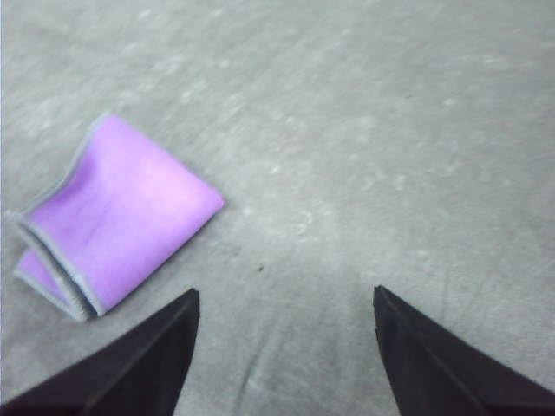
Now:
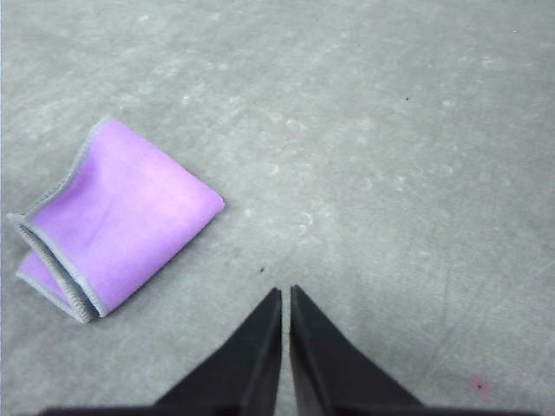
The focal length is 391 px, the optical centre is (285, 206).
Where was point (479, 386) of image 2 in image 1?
hidden
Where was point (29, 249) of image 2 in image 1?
[26, 247]
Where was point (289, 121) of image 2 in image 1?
[289, 119]
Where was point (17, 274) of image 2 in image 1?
[15, 272]
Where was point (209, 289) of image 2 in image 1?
[208, 288]
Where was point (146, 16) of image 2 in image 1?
[148, 12]
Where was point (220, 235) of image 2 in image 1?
[219, 233]
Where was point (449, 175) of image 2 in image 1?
[449, 175]
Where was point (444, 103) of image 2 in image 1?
[445, 102]
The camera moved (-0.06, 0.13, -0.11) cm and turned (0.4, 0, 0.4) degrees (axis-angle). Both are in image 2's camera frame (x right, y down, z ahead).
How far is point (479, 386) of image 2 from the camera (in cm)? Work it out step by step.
Match in image 1: hidden, so can't triangulate
Depth ~ 23.7 cm
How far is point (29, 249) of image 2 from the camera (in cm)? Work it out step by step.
Match in image 1: (26, 247)
Lens distortion: small
Without the rotation = (26, 247) rotated by (-0.4, 0, -0.4) degrees = (26, 252)
Shift in x = 26 - 29 = -3 px, too small to triangulate
Depth ~ 32.1 cm
